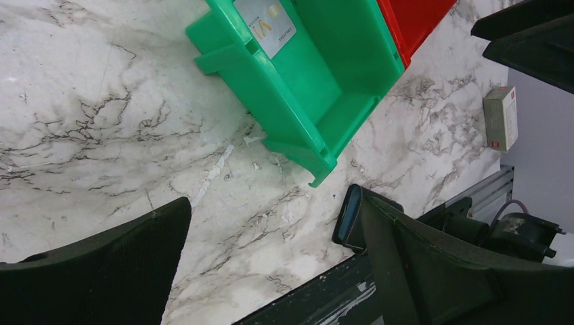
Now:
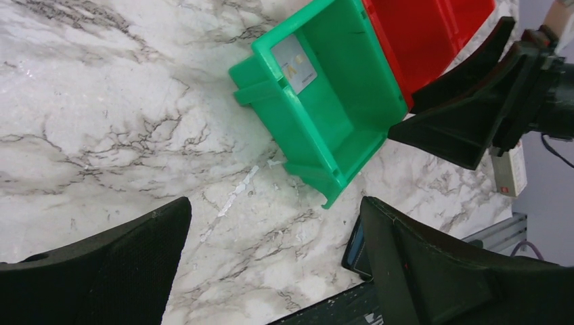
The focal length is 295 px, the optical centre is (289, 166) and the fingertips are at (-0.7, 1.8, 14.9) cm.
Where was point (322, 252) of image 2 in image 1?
[312, 230]
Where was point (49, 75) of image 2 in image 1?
out of view
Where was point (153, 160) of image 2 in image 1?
[102, 151]
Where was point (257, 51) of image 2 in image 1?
[215, 6]
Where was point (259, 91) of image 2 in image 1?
[225, 57]
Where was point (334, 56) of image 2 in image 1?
[315, 5]
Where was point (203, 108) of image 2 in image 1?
[158, 81]
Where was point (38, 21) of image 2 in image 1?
out of view
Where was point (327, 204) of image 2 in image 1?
[314, 183]
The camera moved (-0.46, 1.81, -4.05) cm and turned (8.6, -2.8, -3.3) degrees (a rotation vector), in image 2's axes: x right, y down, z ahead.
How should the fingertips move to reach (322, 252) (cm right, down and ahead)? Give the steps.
Same point in image 1: (312, 230)
Lens distortion: small
Corrected for the turn = (312, 230) rotated by (-8.6, 2.8, 3.3) degrees = (323, 280)
Parallax in y = 280 - 252 = 28 px
Pixels from centre = 280 - 166 = 114 px
Depth = (focal length * move down - pixels from centre * move ahead) / parallax = (295 * 1.81 - 114 * (-4.05)) / 28 = (533.95 - (-461.7)) / 28 = 995.65 / 28 = 35.6 cm
Right of the camera = (x - centre x) * depth / focal length = (322 - 289) * 35.6 / 295 = 4.0 cm
Down from the camera = (y - centre y) * depth / focal length = (252 - 166) * 35.6 / 295 = 10.4 cm
From the fingertips = (right, down, depth) - fingertips = (4.0, 10.4, 35.6) - (-0.7, 1.8, 14.9) = (4.7, 8.6, 20.7) cm
Between the fingers? no
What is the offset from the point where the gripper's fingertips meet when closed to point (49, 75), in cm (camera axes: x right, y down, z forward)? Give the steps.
Same point in image 1: out of view, so can't triangulate
Estimated depth ≈ 20.5 cm
Right of the camera ≈ -17.0 cm
Down from the camera ≈ -6.4 cm
From the fingertips = (right, down, depth) - fingertips = (-17.0, -6.4, 20.5) - (-0.7, 1.8, 14.9) = (-16.3, -8.2, 5.6) cm
Between the fingers? no
